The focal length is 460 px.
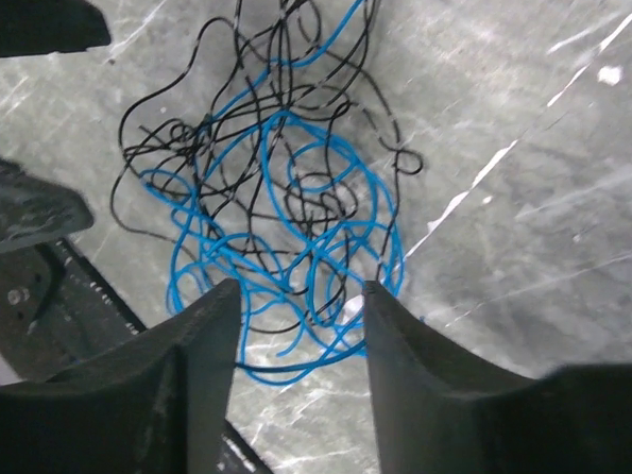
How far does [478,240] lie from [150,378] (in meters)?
0.155

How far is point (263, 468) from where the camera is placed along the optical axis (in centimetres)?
26.9

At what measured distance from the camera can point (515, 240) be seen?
187 millimetres

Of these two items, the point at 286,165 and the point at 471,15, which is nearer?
the point at 471,15

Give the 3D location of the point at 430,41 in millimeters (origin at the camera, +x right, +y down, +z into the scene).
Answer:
(47, -80, 186)

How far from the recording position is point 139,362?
0.080 metres

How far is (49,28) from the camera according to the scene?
15.0 centimetres

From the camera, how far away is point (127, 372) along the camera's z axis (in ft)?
0.241

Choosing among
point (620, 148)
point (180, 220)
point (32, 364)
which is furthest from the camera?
point (32, 364)

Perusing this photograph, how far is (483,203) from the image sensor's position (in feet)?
0.621

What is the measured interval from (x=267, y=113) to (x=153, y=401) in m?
0.175

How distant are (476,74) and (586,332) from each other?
0.111 meters

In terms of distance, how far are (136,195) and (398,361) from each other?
0.229 metres

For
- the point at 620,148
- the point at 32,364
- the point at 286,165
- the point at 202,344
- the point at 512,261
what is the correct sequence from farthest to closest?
the point at 32,364
the point at 286,165
the point at 512,261
the point at 620,148
the point at 202,344

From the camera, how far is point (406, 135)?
0.198 meters

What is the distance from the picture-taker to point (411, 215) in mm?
203

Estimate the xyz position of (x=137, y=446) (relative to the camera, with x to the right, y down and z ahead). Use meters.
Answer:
(-0.025, 0.030, 0.066)

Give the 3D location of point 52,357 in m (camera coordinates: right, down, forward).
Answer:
(-0.189, 0.087, 0.331)

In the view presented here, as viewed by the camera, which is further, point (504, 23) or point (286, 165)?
point (286, 165)

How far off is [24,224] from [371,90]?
0.146m

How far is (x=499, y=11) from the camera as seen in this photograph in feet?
0.568

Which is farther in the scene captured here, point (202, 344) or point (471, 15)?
point (471, 15)

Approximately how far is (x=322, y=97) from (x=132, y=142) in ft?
0.402
